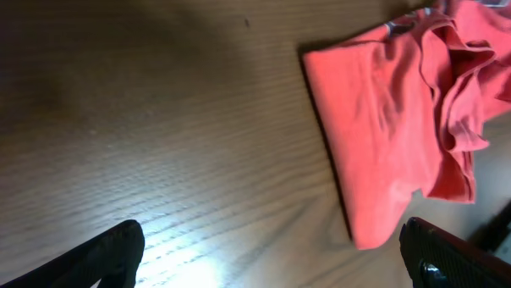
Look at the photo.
The coral-red garment at (433,73) is located 10.3 inches from the end effector's fingertips.
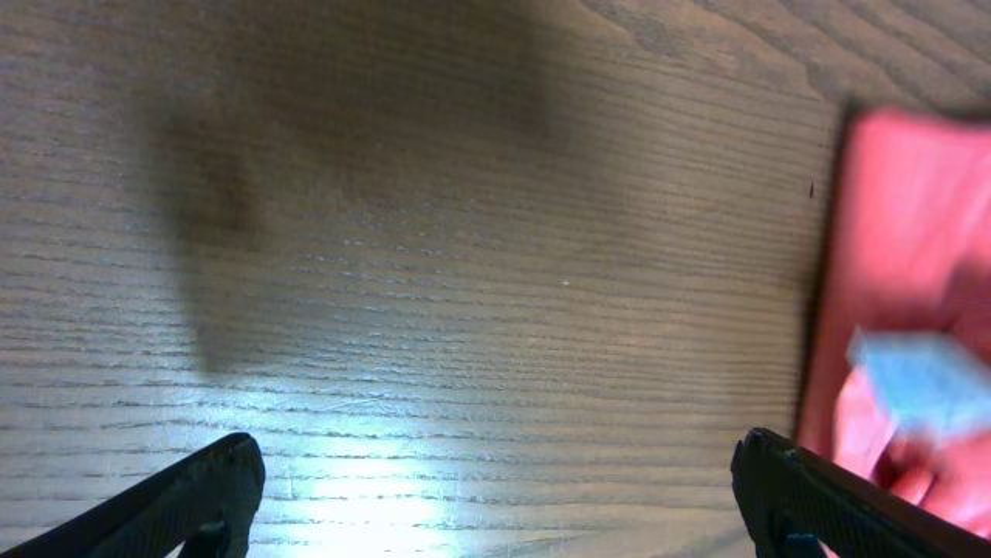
The coral-red garment at (909,254) is located 9.1 inches from the end effector's fingertips.
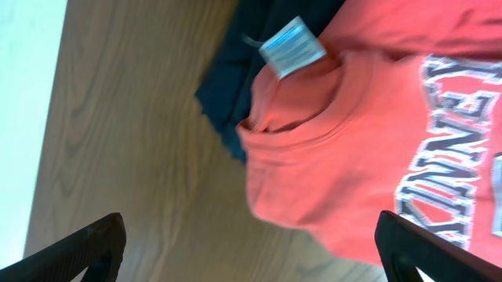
The red T-shirt at (370,132) is located 4.9 inches from the end effector's fingertips.
